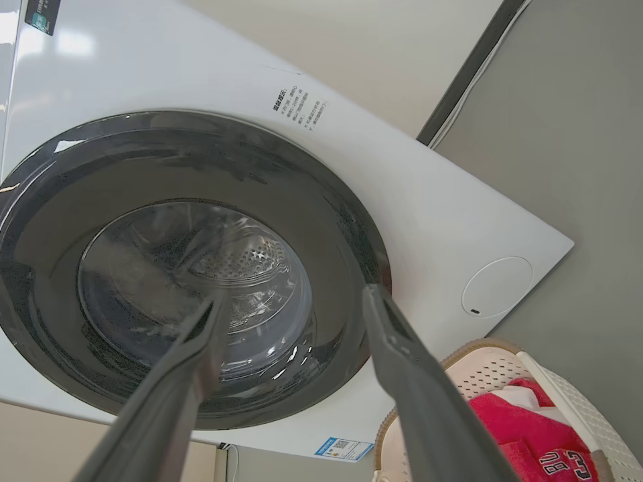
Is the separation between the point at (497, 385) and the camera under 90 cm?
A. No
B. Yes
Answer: B.
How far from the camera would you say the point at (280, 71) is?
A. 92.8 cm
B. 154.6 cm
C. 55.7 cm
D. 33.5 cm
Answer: D.
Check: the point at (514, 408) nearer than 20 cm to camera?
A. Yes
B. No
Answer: B.
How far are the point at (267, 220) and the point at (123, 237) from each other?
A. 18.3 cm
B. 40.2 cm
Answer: A.
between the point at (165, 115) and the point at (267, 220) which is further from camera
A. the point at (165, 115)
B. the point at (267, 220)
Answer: B.
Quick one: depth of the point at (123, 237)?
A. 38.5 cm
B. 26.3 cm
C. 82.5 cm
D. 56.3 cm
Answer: A.
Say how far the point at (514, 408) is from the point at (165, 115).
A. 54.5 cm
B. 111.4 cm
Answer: A.
